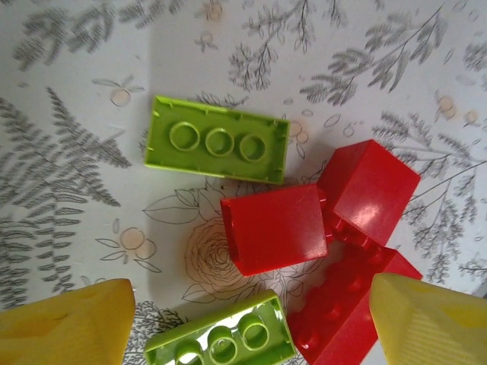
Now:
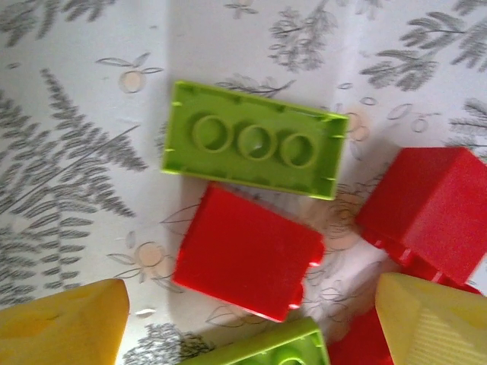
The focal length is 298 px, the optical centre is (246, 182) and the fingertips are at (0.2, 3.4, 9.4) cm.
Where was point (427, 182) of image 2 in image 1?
[350, 169]
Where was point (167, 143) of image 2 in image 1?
[148, 144]
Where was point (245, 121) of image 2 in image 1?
[210, 127]
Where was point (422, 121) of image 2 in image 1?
[350, 128]
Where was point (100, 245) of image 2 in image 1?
[90, 231]
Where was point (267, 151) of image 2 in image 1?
[228, 149]
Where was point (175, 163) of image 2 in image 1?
[154, 159]
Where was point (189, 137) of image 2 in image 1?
[166, 139]
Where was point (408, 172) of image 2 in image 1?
[338, 165]
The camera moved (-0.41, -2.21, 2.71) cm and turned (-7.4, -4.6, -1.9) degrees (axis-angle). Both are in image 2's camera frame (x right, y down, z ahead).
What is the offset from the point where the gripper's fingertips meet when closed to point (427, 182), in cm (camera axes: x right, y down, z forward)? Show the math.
Same point in image 1: (350, 169)
Lens distortion: small
With the camera's turn undone = (350, 169) rotated by (7.4, 4.6, 1.9) degrees = (380, 133)
Parallax in y = 133 − 182 = -49 px
Pixels from centre = 133 − 182 = -49 px
Depth = (focal length × move down − pixels from centre × move ahead) ÷ parallax = (298 × (-2.21) − (-49) × 2.71) ÷ (-49) = (-658.58 − (-132.79)) ÷ (-49) = -525.79 ÷ (-49) = 10.7 cm
Right of the camera = (x − centre x) × depth ÷ focal length = (427 − 246) × 10.7 ÷ 298 = 6.5 cm
Down from the camera = (y − centre y) × depth ÷ focal length = (182 − 182) × 10.7 ÷ 298 = 0.0 cm
From the fingertips = (right, down, depth) − fingertips = (6.5, 0.0, 10.7) − (0.2, 3.4, 9.4) = (6.3, -3.4, 1.3) cm
If I closed now, would that point be between the fingertips? no
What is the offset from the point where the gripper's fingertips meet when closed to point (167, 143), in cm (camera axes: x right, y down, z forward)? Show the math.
Same point in image 1: (148, 144)
Lens distortion: small
With the camera's turn undone = (148, 144) rotated by (7.4, 4.6, 1.9) degrees = (174, 102)
Parallax in y = 102 − 143 = -41 px
Pixels from centre = 102 − 182 = -80 px
Depth = (focal length × move down − pixels from centre × move ahead) ÷ parallax = (298 × (-2.21) − (-80) × 2.71) ÷ (-41) = (-658.58 − (-216.8)) ÷ (-41) = -441.78 ÷ (-41) = 10.8 cm
Right of the camera = (x − centre x) × depth ÷ focal length = (167 − 246) × 10.8 ÷ 298 = -2.9 cm
Down from the camera = (y − centre y) × depth ÷ focal length = (143 − 182) × 10.8 ÷ 298 = -1.4 cm
From the fingertips = (right, down, depth) − fingertips = (-2.9, -1.4, 10.8) − (0.2, 3.4, 9.4) = (-3.1, -4.8, 1.4) cm
If I closed now, would that point be between the fingertips? no
